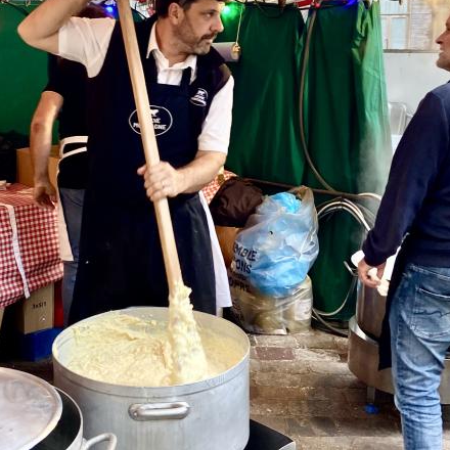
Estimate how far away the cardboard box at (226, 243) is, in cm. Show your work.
Endpoints: (235, 227), (226, 266)
Actual span ≈ 30.3 cm
Span in the image = √((235 − 226)² + (266 − 227)²) = 40 px
Focal length ≈ 710 px
Depth = focal length × actual span ÷ span in the image = 710 × 30.3 ÷ 40 = 537.8 cm
